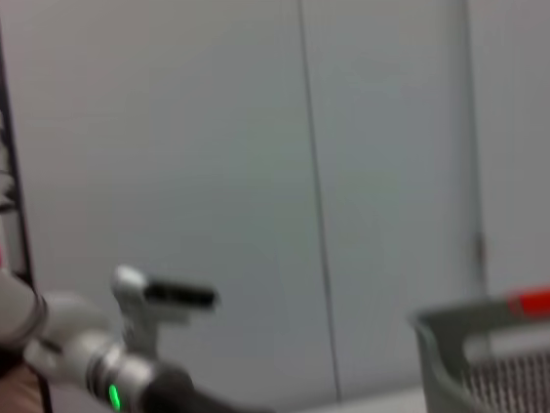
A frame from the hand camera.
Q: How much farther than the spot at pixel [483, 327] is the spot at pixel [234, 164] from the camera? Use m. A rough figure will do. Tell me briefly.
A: 0.25 m.
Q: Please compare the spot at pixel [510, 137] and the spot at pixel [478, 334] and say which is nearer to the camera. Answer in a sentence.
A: It's the spot at pixel [478, 334].
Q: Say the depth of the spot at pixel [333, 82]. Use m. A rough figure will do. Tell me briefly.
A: Estimated at 0.86 m.
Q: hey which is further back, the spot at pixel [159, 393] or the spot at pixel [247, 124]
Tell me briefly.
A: Probably the spot at pixel [247, 124].
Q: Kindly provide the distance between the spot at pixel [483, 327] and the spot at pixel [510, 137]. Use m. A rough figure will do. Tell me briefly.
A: 0.34 m or so.
